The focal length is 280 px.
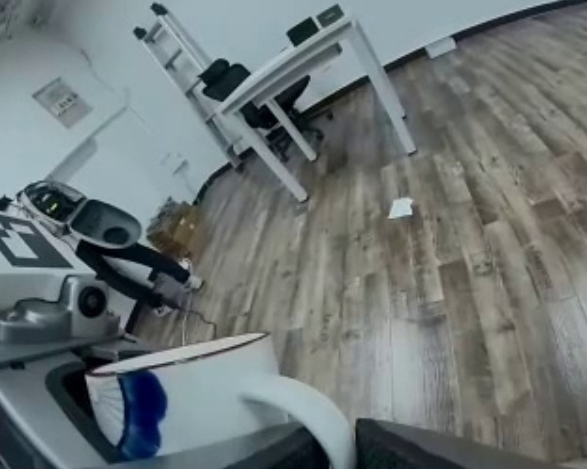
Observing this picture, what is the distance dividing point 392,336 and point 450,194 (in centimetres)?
68.0

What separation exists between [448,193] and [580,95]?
984mm

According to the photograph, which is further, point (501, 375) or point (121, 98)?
point (121, 98)

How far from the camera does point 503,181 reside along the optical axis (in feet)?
3.238

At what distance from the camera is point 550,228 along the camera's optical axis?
73.9cm

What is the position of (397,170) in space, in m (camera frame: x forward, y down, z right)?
(1.458, -0.355, 0.546)

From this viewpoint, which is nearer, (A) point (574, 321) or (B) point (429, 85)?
(A) point (574, 321)

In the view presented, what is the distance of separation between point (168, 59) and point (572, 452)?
394.2cm

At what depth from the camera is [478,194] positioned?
102.6 centimetres

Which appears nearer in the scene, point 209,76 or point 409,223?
point 409,223

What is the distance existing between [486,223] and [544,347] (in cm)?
51.8

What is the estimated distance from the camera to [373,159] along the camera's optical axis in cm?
167.2

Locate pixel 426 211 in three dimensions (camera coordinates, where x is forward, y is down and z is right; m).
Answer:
(1.144, -0.110, 0.563)

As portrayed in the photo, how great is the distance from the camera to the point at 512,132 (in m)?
1.121

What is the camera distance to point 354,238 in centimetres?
131.4

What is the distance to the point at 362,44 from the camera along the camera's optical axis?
55.29 inches

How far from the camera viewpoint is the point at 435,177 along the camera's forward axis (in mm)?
1248
